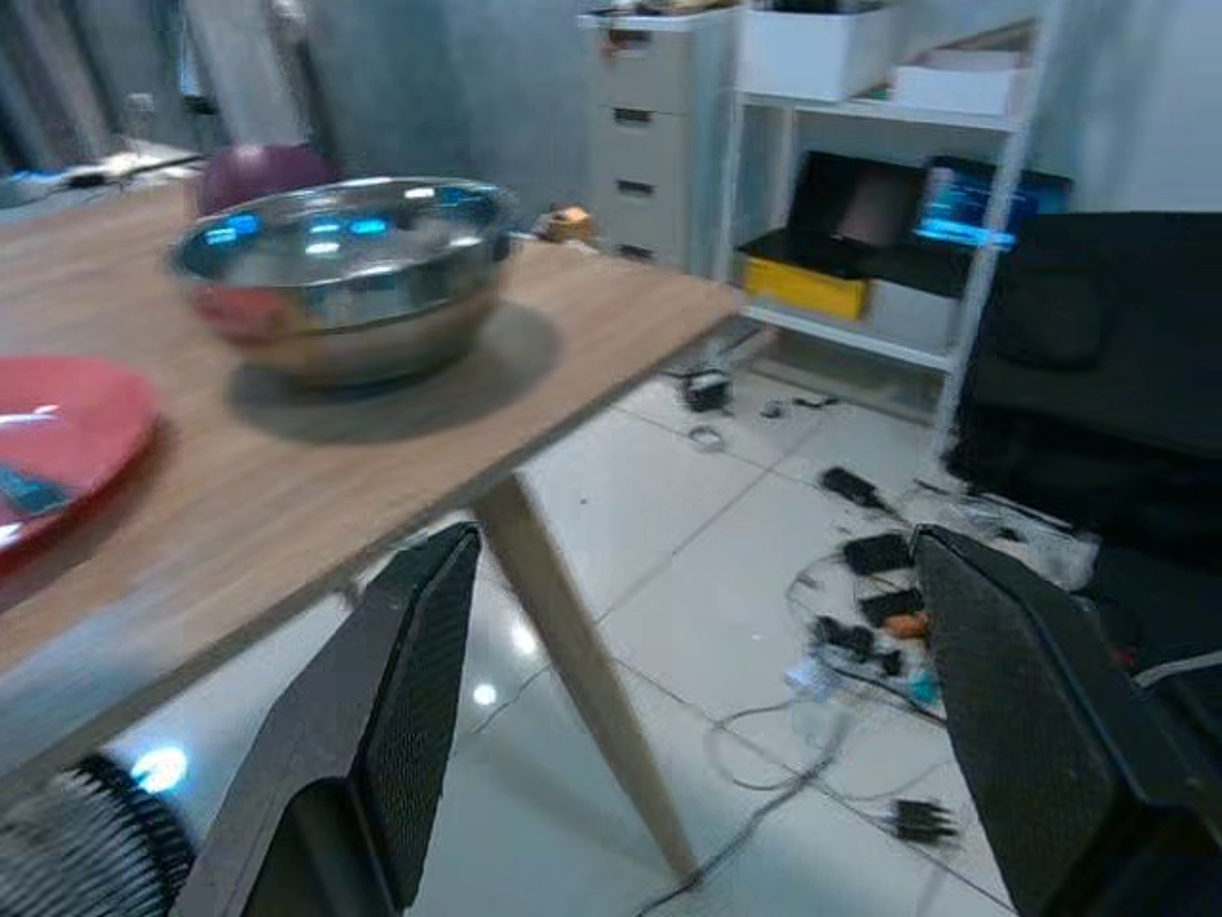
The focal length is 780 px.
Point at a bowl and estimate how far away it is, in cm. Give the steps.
Position in the image: (367, 277)
Edge pixels: (194, 309), (508, 256)
Apparent size = √((508 - 194)² + (309 - 256)²) = 318 px
Actual size ≈ 15.0 cm
Distance from the camera = focal length × actual size / apparent size = 780 × 15.0 / 318 = 36.8 cm
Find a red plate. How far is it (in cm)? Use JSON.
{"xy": [79, 415], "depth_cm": 40.1}
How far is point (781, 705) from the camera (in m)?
1.03
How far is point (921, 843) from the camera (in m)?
0.88
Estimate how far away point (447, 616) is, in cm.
8.9
